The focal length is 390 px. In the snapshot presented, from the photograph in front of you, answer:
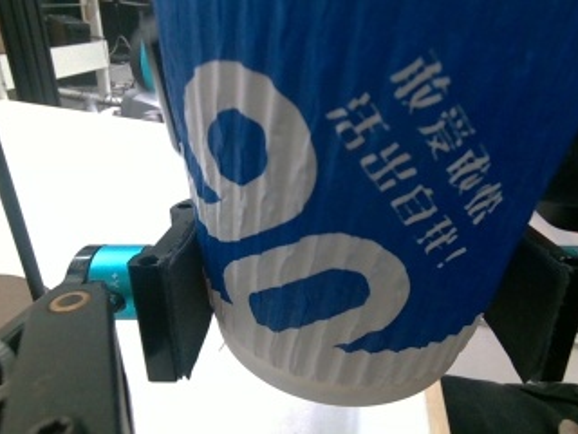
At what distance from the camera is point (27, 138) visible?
446 millimetres

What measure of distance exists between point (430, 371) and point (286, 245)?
4.3cm

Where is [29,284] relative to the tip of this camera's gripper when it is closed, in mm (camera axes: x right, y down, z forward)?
(-146, 27, 91)

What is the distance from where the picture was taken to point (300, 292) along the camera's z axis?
0.068 meters

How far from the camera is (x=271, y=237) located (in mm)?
63

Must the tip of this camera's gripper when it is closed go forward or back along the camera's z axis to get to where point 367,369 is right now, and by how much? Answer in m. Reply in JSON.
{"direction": "back", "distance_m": 0.038}

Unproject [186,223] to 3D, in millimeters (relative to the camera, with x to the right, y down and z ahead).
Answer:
(-23, 1, 90)

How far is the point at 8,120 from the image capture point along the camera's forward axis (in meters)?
0.493

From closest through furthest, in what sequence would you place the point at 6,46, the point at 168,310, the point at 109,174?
1. the point at 168,310
2. the point at 109,174
3. the point at 6,46

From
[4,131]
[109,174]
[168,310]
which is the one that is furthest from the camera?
[4,131]

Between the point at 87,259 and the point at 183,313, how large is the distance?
24 mm

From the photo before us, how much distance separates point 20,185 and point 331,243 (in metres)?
0.385

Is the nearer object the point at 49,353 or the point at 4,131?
the point at 49,353

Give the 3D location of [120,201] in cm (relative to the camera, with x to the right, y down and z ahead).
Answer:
(-14.7, -1.3, 34.8)

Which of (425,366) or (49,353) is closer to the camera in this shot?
(49,353)

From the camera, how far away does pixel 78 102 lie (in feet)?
7.787

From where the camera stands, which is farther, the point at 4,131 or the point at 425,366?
the point at 4,131

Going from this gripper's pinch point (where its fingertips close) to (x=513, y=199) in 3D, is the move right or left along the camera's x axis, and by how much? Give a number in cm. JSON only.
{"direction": "right", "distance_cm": 1.9}

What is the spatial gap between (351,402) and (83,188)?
13.72 inches

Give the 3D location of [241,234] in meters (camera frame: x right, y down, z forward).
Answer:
(-0.008, 0.003, 0.066)

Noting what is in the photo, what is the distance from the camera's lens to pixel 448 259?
61 mm

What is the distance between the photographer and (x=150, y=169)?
0.406m

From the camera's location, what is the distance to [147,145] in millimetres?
461

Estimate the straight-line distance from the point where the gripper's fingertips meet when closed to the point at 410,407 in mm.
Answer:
133

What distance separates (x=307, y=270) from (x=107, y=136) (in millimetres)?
473

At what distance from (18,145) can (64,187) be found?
0.397 ft

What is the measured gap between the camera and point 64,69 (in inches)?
80.58
